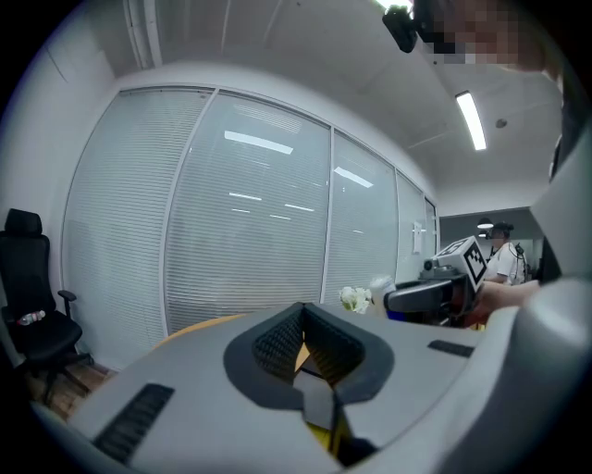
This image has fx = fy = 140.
Q1. Looking at this photo, what's the depth of the point at (x=225, y=258), in inches?
A1. The distance from the camera to the point at (x=225, y=258) comes out to 31.0 in.

Q2. Seen from the camera, which is farther off, the point at (x=269, y=239) or the point at (x=351, y=220)?
A2. Between the point at (x=269, y=239) and the point at (x=351, y=220), the one lying at greater depth is the point at (x=351, y=220).

Q3. distance from camera to the point at (x=259, y=218), in inches?
A3. The distance from the camera to the point at (x=259, y=218) comes out to 34.7 in.

